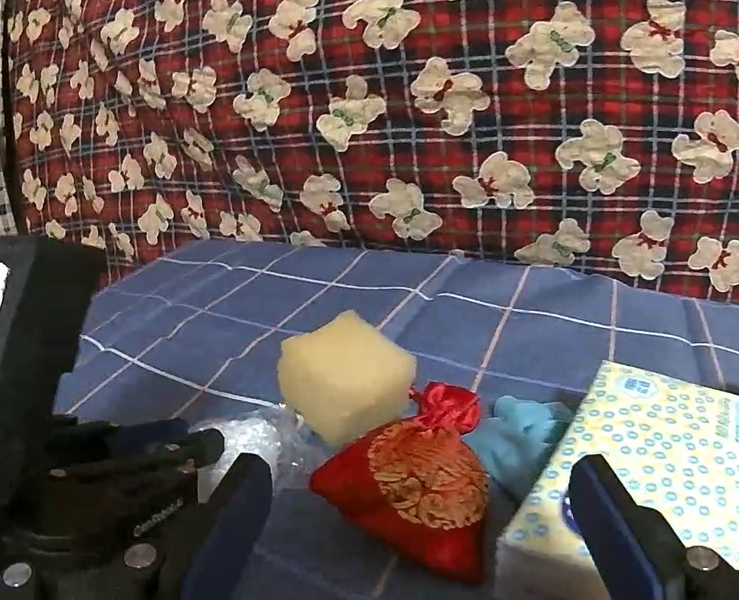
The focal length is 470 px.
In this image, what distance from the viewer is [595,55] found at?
1.076 feet

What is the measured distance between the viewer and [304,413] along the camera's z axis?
10.01 inches

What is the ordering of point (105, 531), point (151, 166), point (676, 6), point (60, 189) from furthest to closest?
point (60, 189), point (151, 166), point (676, 6), point (105, 531)

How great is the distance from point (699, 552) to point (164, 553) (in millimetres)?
100

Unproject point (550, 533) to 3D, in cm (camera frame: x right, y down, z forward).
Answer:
(6.0, 7.9, 13.6)

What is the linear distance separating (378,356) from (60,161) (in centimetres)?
77.5

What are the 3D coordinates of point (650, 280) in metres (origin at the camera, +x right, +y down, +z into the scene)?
(0.282, -0.024, 0.415)

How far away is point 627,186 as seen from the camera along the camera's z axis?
375 mm

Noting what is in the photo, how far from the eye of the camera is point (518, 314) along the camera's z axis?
14.84 inches

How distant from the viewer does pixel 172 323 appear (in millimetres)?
409

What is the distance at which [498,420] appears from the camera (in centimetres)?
24.7

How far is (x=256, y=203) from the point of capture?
57.7cm

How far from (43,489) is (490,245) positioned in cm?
43.7

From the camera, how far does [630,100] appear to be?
1.099 feet

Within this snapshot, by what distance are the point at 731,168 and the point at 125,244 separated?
0.839 m

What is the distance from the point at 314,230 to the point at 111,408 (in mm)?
331

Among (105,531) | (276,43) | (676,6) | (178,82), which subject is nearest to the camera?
(105,531)

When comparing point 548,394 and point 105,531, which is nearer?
point 105,531

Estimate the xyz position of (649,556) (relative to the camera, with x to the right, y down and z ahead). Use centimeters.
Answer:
(5.0, 4.6, 6.4)

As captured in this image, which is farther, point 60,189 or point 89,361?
point 60,189

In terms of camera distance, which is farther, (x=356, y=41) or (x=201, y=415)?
(x=356, y=41)

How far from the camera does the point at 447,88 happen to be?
0.394 m

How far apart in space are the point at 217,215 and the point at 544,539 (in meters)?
0.595
